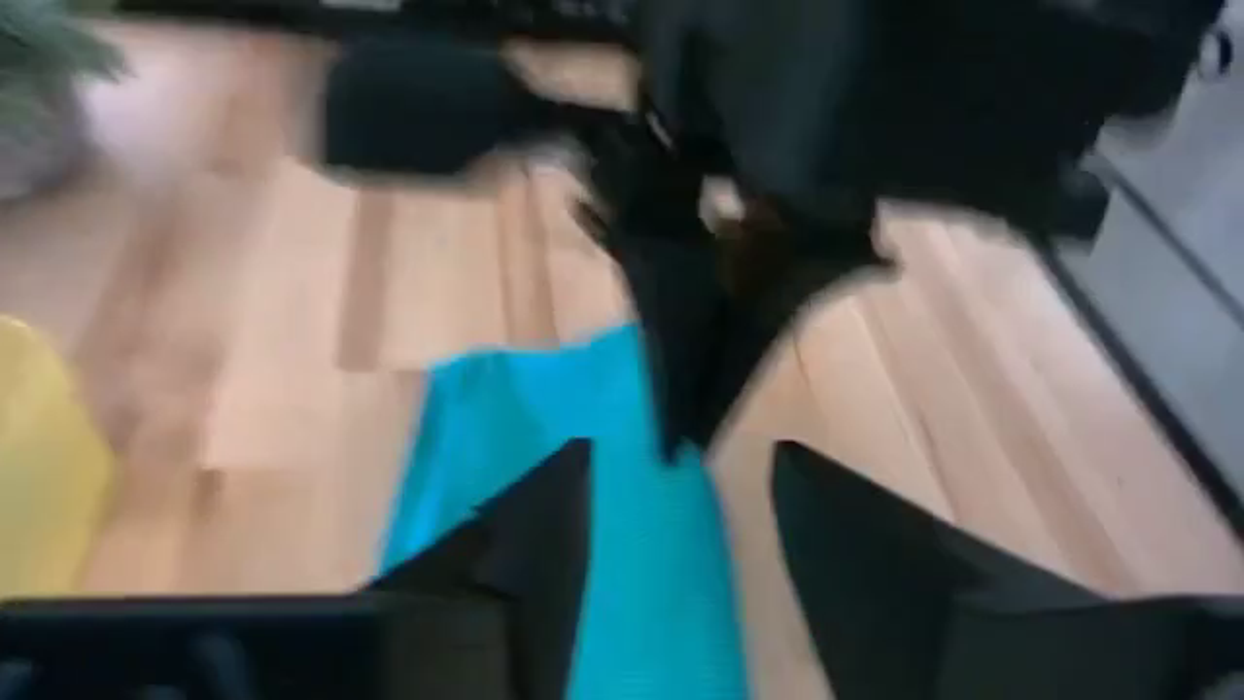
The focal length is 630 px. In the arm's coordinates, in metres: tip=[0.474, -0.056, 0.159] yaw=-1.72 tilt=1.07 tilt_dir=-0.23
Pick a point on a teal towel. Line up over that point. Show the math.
Teal towel: pixel (516, 401)
Where the gripper would land: (598, 683)
Error right in the picture ≈ -0.041 m
Error up in the picture ≈ 0.110 m
Picture right, in the arm's axes = (cos(yaw), sin(yaw)) = (cos(-1.72), sin(-1.72)) = (-0.149, -0.989)
Picture up, in the arm's axes = (-sin(yaw), cos(yaw)) = (0.989, -0.149)
Move = error right × picture right + error up × picture up = -0.041 × (-0.149, -0.989) + 0.110 × (0.989, -0.149) = (0.115, 0.024) m
Target = tip + move = (0.474, -0.056) + (0.115, 0.024) = (0.589, -0.032) m
Distance to move = √(0.115² + 0.024²) = 0.117 m
Lined up to begin with (within 0.02 m)? 0.117 ≥ 0.02, so no
